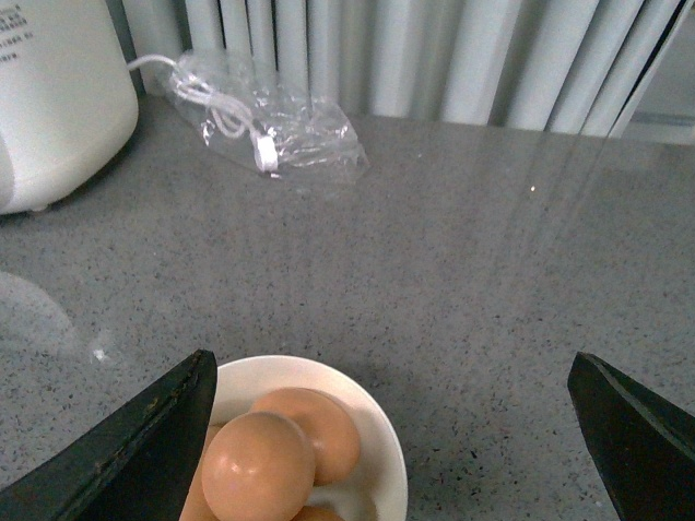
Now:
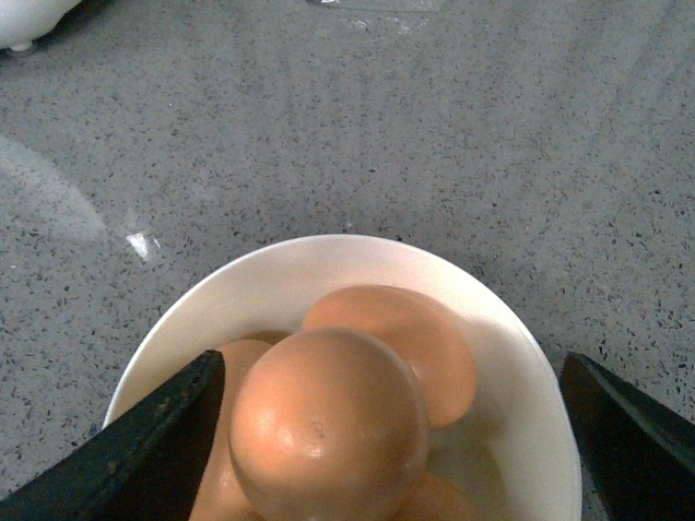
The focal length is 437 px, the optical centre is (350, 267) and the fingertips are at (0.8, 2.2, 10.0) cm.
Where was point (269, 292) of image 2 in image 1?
[225, 392]
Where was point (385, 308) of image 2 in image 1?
[301, 402]
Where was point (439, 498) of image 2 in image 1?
out of view
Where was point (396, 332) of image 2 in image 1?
[307, 417]
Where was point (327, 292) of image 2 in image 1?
[265, 392]
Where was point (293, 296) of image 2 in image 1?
[242, 396]
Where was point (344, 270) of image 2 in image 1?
[277, 377]
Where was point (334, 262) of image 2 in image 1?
[270, 373]
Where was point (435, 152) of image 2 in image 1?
[347, 290]
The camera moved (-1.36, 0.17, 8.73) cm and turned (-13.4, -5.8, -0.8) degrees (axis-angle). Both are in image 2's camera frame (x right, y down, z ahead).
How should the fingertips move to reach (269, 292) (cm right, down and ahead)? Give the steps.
Same point in image 1: (225, 392)
Lens distortion: small
With the camera's turn undone = (225, 392) rotated by (13.4, 5.8, 0.8) degrees = (275, 284)
Shift in y = 284 - 292 = -8 px, too small to triangulate
Depth by eye: about 13.8 cm
Right of the camera = (x - centre x) * depth / focal length = (269 - 350) * 13.8 / 437 = -2.6 cm
Down from the camera = (y - centre y) * depth / focal length = (292 - 267) * 13.8 / 437 = 0.8 cm
From the fingertips = (right, down, depth) - fingertips = (-2.6, 0.8, 13.8) - (0.8, 2.2, 10.0) = (-3.4, -1.4, 3.8) cm
Is that point where the fingertips would close? no
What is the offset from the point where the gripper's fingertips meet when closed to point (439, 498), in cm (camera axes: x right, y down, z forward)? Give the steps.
Same point in image 1: out of view, so can't triangulate
Depth by eye: about 10.8 cm
Right of the camera = (x - centre x) * depth / focal length = (439 - 350) * 10.8 / 437 = 2.2 cm
Down from the camera = (y - centre y) * depth / focal length = (498 - 267) * 10.8 / 437 = 5.7 cm
From the fingertips = (right, down, depth) - fingertips = (2.2, 5.7, 10.8) - (0.8, 2.2, 10.0) = (1.4, 3.5, 0.8) cm
Is that point where the fingertips would close? no
